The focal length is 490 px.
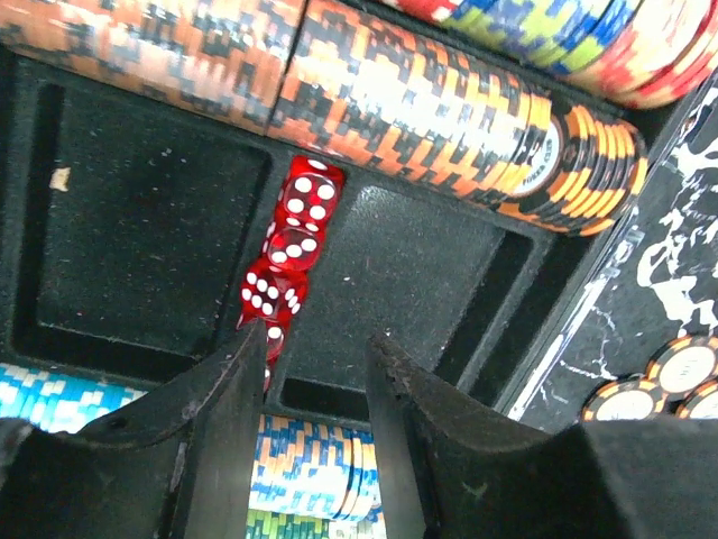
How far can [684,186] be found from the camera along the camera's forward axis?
211 millimetres

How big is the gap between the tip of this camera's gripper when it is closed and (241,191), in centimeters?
5.7

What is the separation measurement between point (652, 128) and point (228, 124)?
0.127 meters

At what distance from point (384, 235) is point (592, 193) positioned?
0.071 meters

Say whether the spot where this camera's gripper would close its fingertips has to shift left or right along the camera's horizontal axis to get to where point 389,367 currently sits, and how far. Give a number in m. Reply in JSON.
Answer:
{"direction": "right", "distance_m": 0.021}

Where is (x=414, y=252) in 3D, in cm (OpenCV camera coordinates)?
(2.1, -0.7, 19.2)

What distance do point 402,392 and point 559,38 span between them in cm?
10.4

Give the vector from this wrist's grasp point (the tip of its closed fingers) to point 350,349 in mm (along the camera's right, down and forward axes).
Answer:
(11, 15, 58)

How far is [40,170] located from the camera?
0.143 m

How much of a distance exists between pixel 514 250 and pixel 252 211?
99mm

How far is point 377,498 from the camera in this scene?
192 mm

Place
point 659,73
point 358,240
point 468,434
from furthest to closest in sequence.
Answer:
point 358,240
point 659,73
point 468,434

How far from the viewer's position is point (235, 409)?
0.089 meters

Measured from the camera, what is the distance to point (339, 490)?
187 mm

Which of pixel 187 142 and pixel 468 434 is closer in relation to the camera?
pixel 468 434

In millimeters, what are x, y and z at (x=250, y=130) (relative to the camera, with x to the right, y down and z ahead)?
(-31, -39, 136)

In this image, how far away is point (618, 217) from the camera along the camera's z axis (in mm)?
156

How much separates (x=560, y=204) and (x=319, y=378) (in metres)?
0.118

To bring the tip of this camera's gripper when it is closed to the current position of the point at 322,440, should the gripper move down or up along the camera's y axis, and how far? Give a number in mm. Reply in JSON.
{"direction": "down", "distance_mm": 48}

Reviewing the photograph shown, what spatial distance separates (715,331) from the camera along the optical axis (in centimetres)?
25.1

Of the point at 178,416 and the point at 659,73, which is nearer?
the point at 178,416

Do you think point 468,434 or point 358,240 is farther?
point 358,240

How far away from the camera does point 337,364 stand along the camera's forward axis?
20.8cm

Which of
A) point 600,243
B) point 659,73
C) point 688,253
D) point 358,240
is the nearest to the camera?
point 659,73

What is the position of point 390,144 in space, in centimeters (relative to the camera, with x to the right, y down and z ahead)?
(0.8, -3.4, 13.3)

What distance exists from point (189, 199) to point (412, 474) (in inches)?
5.14

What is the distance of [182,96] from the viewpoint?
0.121 m
